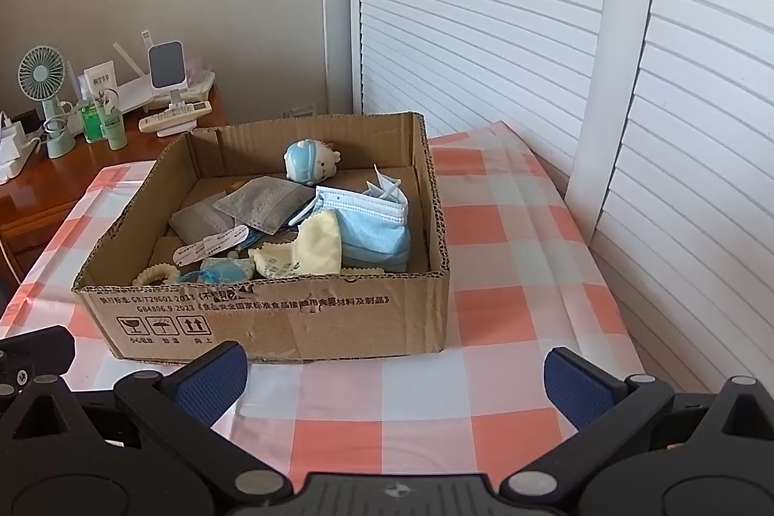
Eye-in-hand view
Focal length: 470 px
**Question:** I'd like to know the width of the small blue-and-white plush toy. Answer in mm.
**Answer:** 53mm

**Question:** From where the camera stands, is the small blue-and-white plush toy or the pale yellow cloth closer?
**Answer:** the pale yellow cloth

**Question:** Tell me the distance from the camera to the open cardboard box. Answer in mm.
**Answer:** 279mm

